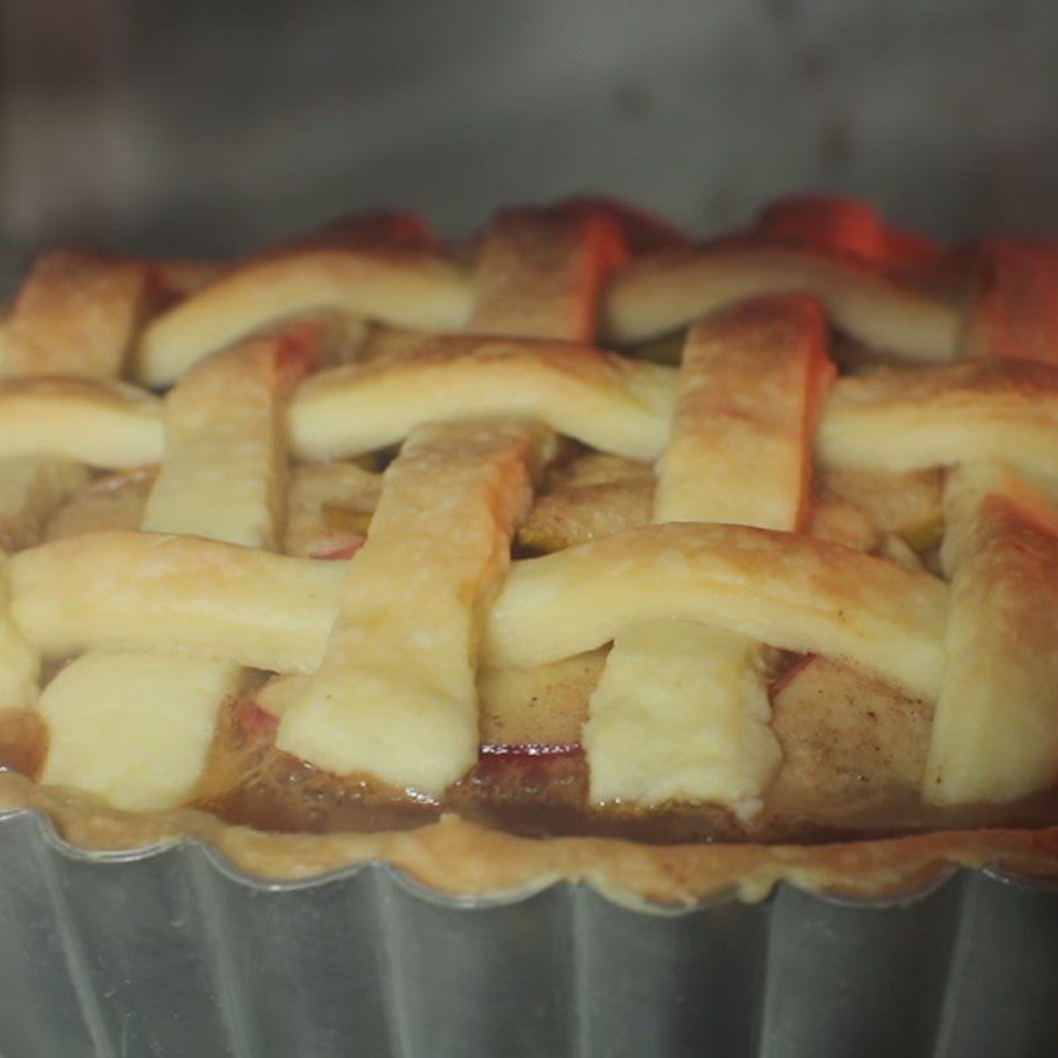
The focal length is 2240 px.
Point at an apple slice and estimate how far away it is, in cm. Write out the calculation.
Pixel: (844, 742)
Opposite edges: (808, 819), (876, 676)
Span in the image = √((876 − 808)² + (819 − 676)²) = 158 px
Physical span ≈ 1.9 cm
Distance from the camera = focal length × physical span / span in the image = 2240 × 1.9 / 158 = 26.9 cm
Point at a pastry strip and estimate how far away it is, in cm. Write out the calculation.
Pixel: (520, 616)
Opposite edges: (11, 597), (943, 603)
Span in the image = √((943 − 11)² + (603 − 597)²) = 932 px
Physical span ≈ 11.5 cm
Distance from the camera = focal length × physical span / span in the image = 2240 × 11.5 / 932 = 27.6 cm
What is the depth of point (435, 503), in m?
0.284
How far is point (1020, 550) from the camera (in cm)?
27.4
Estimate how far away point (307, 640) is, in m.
0.277
